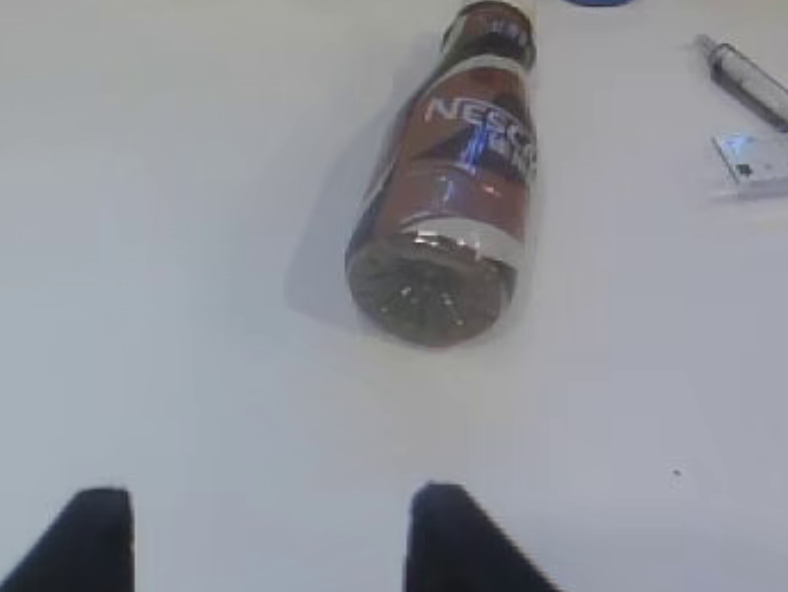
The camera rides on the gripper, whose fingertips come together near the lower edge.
Say whether the arm needs to shift left or right to align with the coffee bottle.
right
how far forward along the approach axis is the coffee bottle relative to the finger tips
In centimeters, please. A rough figure will do.
26 cm
